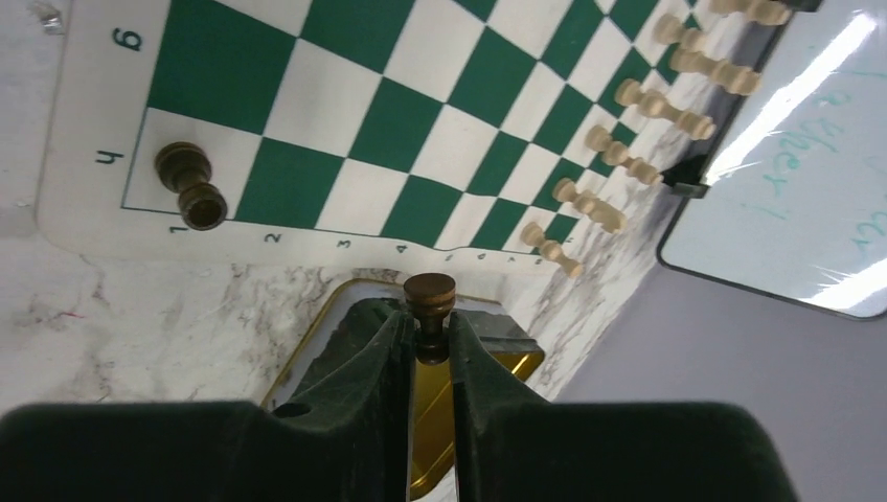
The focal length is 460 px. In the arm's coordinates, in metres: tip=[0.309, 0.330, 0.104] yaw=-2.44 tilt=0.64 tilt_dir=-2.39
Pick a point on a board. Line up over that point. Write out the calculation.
Board: at (389, 119)
Where the gripper would land: (319, 186)
Error right in the image ≈ 0.037 m
Error up in the image ≈ 0.019 m
Image right, in the arm's axes = (cos(yaw), sin(yaw)) = (cos(-2.44), sin(-2.44)) = (-0.764, -0.645)
Image up, in the arm's axes = (-sin(yaw), cos(yaw)) = (0.645, -0.764)
Move = error right × image right + error up × image up = 0.037 × (-0.764, -0.645) + 0.019 × (0.645, -0.764) = (-0.016, -0.038) m
Target = tip + move = (0.309, 0.330) + (-0.016, -0.038) = (0.293, 0.292) m
Length of the move = √((-0.016)² + (-0.038)²) = 0.041 m
Lined up to begin with (within 0.02 m)? 0.041 ≥ 0.02, so no
